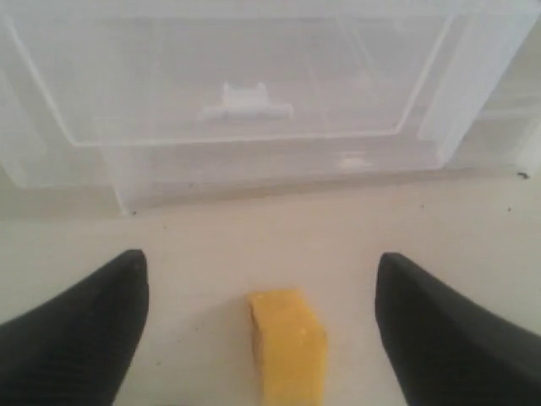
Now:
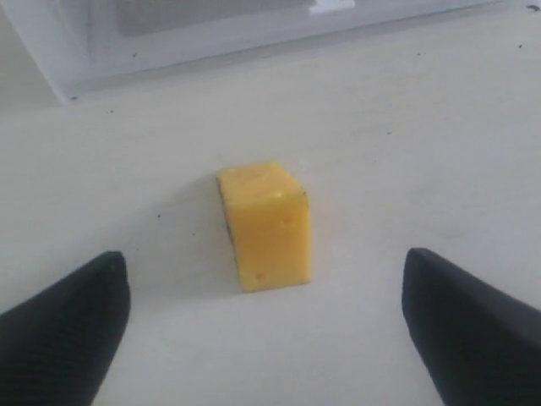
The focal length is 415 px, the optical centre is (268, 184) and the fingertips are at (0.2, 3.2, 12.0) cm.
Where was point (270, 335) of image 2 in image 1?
out of view
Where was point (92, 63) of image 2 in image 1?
[154, 186]
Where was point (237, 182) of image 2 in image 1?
[267, 311]
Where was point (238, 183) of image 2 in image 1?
[268, 313]
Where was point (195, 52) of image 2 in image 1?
[238, 184]
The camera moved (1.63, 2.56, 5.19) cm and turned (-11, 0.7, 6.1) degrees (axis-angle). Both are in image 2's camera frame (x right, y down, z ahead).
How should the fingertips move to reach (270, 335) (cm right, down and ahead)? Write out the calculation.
Match in image 1: out of view, so can't triangulate
Estimated depth ≈ 17.6 cm
Right of the camera = (x - centre x) × depth / focal length = (270 - 268) × 17.6 / 415 = 0.1 cm
Down from the camera = (y - centre y) × depth / focal length = (335 - 184) × 17.6 / 415 = 6.4 cm
From the fingertips = (right, down, depth) - fingertips = (0.1, 6.4, 17.6) - (0.2, 3.2, 12.0) = (-0.1, 3.2, 5.6) cm
If I closed now, would that point be between the fingertips? no
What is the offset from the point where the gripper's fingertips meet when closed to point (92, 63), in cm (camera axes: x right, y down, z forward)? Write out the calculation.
Match in image 1: (154, 186)
Lens distortion: small
Corrected for the turn = (154, 186) rotated by (11, -0.7, -6.1) degrees = (143, 118)
Disparity in y = 118 - 63 = 55 px
Pixels from centre = 118 - 184 = -66 px
Depth = (focal length × move down - pixels from centre × move ahead) / disparity = (415 × 2.56 - (-66) × 5.19) / 55 = (1062.4 - (-342.54)) / 55 = 1404.94 / 55 = 25.5 cm
Right of the camera = (x - centre x) × depth / focal length = (92 - 268) × 25.5 / 415 = -10.8 cm
Down from the camera = (y - centre y) × depth / focal length = (63 - 184) × 25.5 / 415 = -7.4 cm
From the fingertips = (right, down, depth) - fingertips = (-10.8, -7.4, 25.5) - (0.2, 3.2, 12.0) = (-11.0, -10.6, 13.5) cm
If I closed now, would that point be between the fingertips? no
